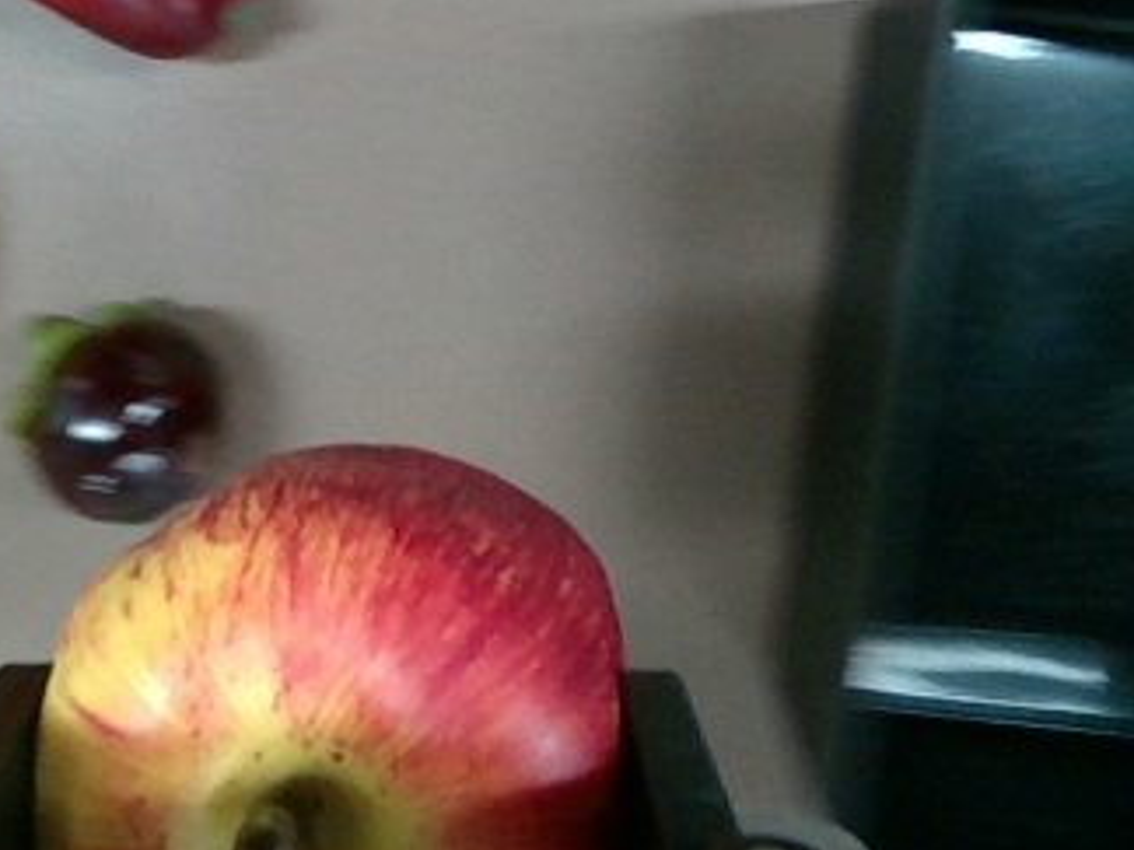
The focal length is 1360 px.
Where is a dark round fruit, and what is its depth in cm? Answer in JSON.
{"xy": [124, 421], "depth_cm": 37.8}
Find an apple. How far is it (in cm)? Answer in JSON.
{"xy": [327, 736], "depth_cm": 13.4}
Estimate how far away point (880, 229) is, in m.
0.35
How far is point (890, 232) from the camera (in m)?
0.34
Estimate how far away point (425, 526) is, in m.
0.15
